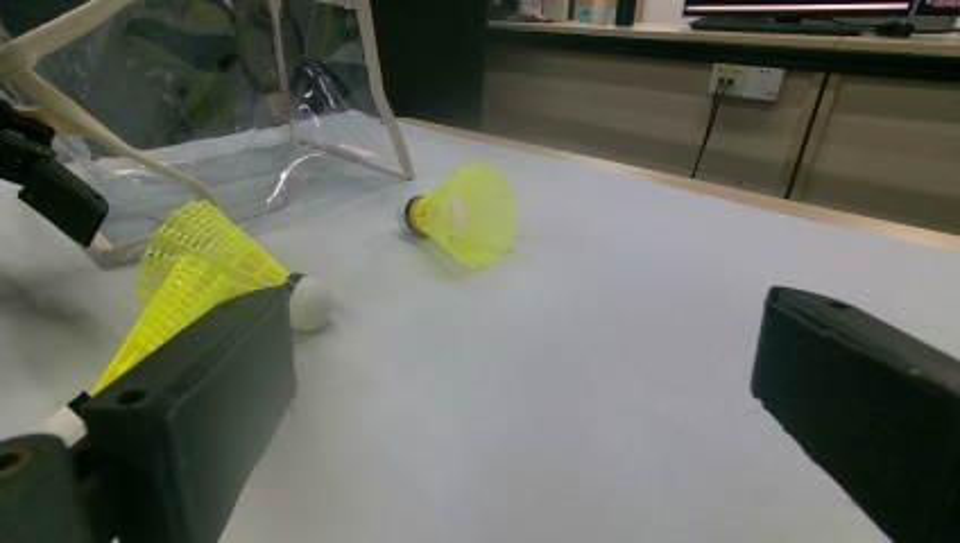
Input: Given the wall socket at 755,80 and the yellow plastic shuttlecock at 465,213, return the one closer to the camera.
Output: The yellow plastic shuttlecock.
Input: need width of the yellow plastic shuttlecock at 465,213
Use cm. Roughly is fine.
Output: 6 centimeters.
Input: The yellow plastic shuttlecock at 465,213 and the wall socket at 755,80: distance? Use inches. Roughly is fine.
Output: 50 inches.
